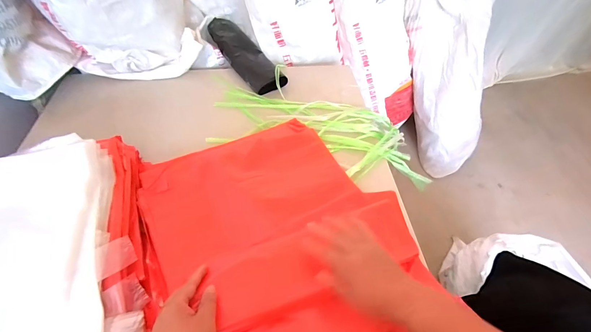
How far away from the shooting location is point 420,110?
108.5 centimetres

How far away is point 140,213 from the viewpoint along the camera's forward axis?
49.2 centimetres

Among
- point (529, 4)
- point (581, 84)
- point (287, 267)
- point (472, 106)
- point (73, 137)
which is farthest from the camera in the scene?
point (581, 84)

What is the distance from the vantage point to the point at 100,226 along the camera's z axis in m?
0.421

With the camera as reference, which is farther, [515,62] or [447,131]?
[515,62]

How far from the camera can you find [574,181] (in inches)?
41.59

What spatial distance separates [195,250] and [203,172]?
0.150 m

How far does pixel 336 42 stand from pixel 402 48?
25.8 centimetres

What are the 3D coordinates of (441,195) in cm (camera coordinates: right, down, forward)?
(52.8, 10.5, 103.0)

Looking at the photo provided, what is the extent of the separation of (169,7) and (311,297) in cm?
74.2

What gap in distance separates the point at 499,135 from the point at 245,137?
1.179 metres

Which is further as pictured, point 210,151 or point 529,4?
point 529,4

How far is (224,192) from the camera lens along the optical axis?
53.3 cm

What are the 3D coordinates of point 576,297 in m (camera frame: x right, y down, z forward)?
(0.395, 0.184, 0.401)

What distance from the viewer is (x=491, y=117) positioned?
1.311 meters

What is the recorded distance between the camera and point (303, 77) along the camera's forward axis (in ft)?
2.944

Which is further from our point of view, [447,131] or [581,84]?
[581,84]

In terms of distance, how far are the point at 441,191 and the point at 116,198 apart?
1002 mm

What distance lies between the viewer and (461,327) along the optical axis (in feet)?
1.050

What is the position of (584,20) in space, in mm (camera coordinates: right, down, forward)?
(1344, -677, 1329)

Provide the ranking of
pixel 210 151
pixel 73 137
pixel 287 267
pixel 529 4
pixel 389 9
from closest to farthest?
pixel 287 267 < pixel 73 137 < pixel 210 151 < pixel 389 9 < pixel 529 4

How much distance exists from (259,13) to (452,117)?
0.748m

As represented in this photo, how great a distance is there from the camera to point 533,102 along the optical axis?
4.391 ft
